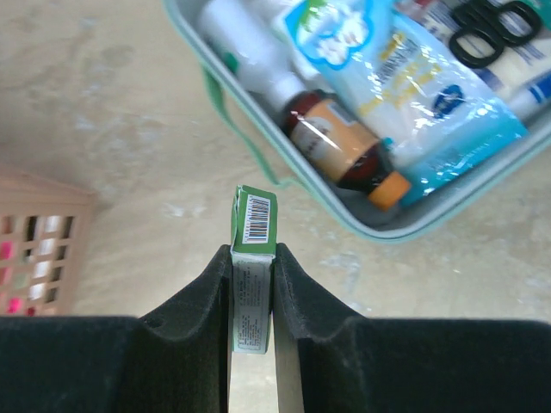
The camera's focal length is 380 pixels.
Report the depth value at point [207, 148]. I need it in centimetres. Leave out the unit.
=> 33.7
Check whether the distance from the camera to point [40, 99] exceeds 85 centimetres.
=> No.
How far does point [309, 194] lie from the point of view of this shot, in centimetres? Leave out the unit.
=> 31.9
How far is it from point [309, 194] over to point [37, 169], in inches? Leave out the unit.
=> 11.0
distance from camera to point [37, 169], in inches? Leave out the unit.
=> 14.6
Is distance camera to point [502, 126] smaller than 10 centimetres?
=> No.
